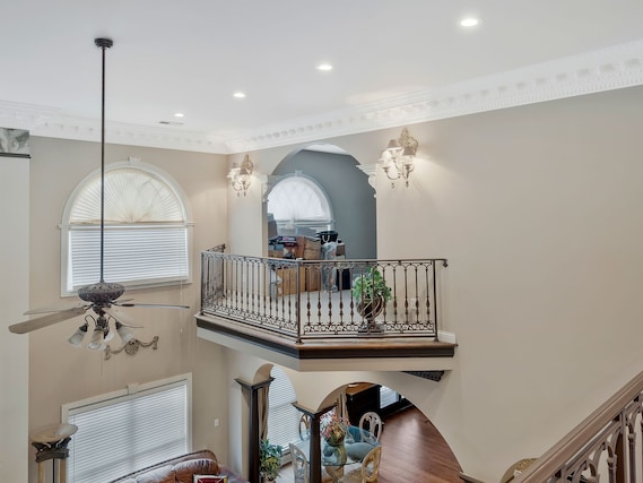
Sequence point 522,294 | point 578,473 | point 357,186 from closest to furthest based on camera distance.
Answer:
point 578,473 < point 522,294 < point 357,186

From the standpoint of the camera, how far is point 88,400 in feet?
19.3

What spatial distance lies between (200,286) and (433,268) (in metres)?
3.70

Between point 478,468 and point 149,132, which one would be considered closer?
point 478,468

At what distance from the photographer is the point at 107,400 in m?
6.06

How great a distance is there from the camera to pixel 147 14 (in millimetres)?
2790

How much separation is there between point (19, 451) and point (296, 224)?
5.18 meters

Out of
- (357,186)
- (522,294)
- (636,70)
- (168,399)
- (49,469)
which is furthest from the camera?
(357,186)

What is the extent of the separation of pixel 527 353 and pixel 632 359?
2.67ft

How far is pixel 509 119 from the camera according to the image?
4070 millimetres

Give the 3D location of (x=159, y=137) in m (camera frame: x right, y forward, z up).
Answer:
(-2.34, 6.36, 1.50)

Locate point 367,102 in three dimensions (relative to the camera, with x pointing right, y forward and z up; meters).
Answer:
(0.52, 4.83, 1.55)

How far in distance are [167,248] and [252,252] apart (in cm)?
125

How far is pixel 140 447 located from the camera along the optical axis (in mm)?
6360

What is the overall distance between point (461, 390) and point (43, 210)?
211 inches

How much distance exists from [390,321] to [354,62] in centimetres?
283

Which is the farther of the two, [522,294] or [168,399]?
[168,399]

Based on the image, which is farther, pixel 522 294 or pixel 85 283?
pixel 85 283

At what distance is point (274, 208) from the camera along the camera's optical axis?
26.7 feet

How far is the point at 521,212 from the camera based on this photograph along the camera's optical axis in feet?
13.1

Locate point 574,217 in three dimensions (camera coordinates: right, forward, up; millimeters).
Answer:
(2174, 3687, 204)

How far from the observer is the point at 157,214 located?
6500 millimetres

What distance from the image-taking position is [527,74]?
12.3 feet
